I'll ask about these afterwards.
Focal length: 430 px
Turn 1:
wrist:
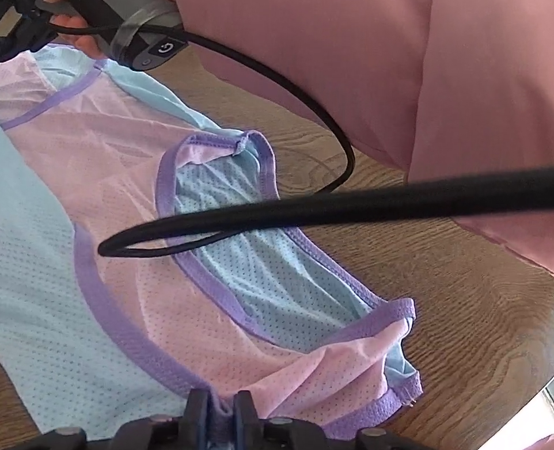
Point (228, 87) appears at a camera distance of three hundred eighty-nine millimetres.
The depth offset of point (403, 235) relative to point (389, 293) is forty-five millimetres.
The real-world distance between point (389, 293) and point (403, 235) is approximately sixty millimetres.
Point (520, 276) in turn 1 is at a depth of three hundred seven millimetres.
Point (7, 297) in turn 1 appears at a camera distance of one hundred seventy-five millimetres.
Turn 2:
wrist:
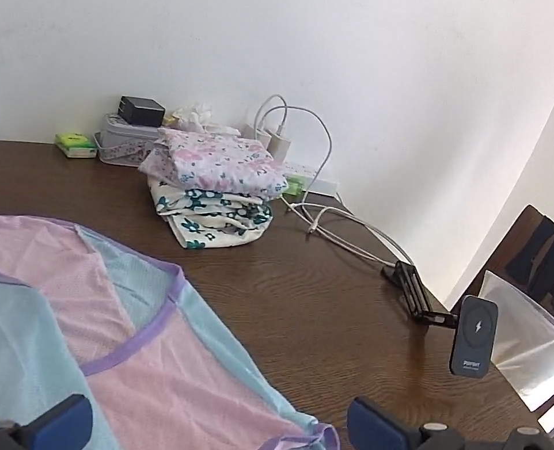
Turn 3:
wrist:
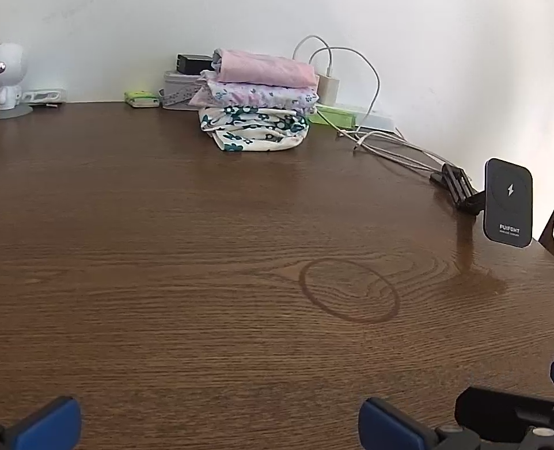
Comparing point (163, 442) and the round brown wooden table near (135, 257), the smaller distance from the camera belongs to point (163, 442).
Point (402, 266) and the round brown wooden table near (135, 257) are two hundred twenty-three millimetres apart.
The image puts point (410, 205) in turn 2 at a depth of one thousand eighty-eight millimetres.
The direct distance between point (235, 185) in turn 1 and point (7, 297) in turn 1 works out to one hundred fifty-six millimetres.
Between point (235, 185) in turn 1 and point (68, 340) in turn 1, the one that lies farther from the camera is point (235, 185) in turn 1.
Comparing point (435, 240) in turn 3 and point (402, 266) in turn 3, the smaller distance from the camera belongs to point (402, 266) in turn 3.
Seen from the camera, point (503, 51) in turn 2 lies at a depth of nine hundred forty-three millimetres.
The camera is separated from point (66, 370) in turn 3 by one hundred ninety-eight millimetres.
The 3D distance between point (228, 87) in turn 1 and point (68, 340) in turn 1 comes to two hundred eighty-nine millimetres.
